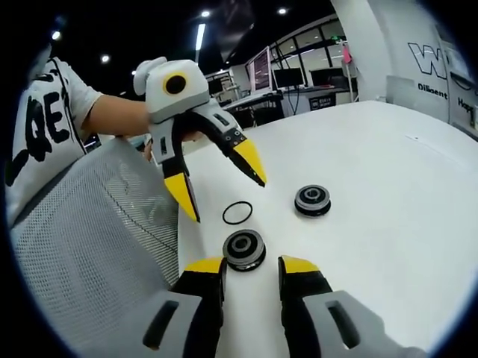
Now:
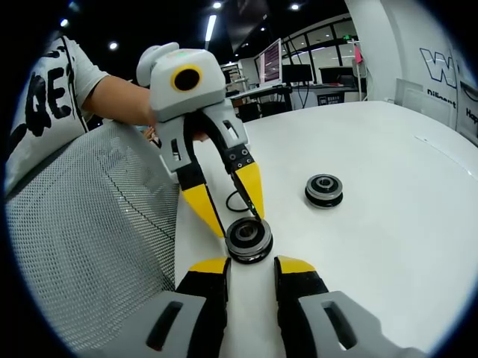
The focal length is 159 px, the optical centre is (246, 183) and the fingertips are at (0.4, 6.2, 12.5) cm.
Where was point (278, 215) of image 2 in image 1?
[270, 225]
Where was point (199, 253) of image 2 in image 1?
[197, 258]
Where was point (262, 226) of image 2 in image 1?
[255, 237]
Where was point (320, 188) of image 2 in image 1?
[308, 199]
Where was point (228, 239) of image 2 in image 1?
[225, 249]
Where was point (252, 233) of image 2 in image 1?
[246, 244]
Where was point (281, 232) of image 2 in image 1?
[274, 241]
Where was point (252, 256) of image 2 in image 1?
[248, 265]
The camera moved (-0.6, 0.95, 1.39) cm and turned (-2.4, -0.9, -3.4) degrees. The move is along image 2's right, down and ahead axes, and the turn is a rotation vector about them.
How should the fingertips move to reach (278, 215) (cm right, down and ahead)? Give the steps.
Same point in image 1: (270, 225)
Lens distortion: small
Without the rotation = (270, 225) rotated by (2.4, 0.9, 3.4) degrees = (270, 219)
Shift in x = 270 - 278 = -8 px, too small to triangulate
Depth: about 16.4 cm
Right of the camera: about 3.5 cm
Down from the camera: about 3.4 cm
Offset = (right, down, depth) - fingertips = (3.5, 3.4, 16.4) - (0.4, 6.2, 12.5) = (3.1, -2.8, 3.9) cm
Between the fingers? no
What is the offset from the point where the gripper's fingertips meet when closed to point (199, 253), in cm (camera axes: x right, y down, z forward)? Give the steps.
Same point in image 1: (197, 258)
Lens distortion: too large to triangulate
Depth: about 14.6 cm
Right of the camera: about -4.8 cm
Down from the camera: about 7.1 cm
Offset = (right, down, depth) - fingertips = (-4.8, 7.1, 14.6) - (0.4, 6.2, 12.5) = (-5.2, 0.9, 2.1) cm
Between the fingers? no
